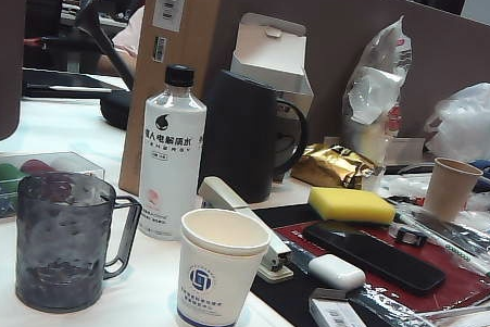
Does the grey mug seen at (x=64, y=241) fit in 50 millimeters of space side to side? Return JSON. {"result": false}
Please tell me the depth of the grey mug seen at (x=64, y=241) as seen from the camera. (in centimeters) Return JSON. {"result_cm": 38.4}
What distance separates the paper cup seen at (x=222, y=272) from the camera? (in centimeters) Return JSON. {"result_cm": 38.5}
